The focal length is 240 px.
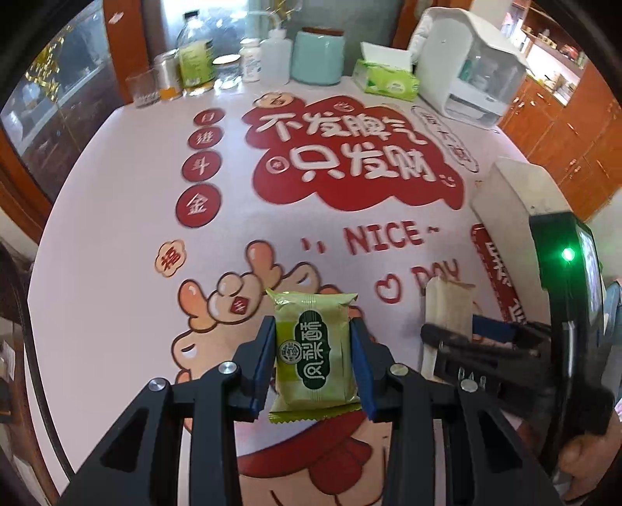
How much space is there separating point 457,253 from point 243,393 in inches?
10.64

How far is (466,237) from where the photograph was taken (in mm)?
259

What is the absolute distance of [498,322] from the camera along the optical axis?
16.1 cm

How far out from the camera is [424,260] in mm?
235

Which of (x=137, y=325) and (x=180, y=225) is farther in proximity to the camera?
(x=180, y=225)

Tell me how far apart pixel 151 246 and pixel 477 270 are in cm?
37.1

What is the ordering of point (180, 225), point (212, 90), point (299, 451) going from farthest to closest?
1. point (212, 90)
2. point (180, 225)
3. point (299, 451)

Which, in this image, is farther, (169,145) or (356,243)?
(169,145)

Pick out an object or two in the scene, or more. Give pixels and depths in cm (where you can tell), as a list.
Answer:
- green tissue pack (384, 78): 37.2 cm
- teal canister (318, 56)
- white appliance (466, 65)
- green pineapple-cake packet (314, 350): 10.4 cm

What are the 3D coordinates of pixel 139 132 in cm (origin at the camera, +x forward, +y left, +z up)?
(29.6, 30.1, 23.1)

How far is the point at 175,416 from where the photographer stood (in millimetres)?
60

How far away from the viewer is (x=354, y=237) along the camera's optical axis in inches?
9.36

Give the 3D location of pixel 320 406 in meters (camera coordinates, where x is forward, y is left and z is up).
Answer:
(0.098, -0.005, -0.067)

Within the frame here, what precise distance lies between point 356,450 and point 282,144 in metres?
0.352

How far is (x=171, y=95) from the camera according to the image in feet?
1.114

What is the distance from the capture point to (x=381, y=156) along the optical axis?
0.999 ft

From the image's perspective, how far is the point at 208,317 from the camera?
187mm

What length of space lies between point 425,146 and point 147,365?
48.0cm
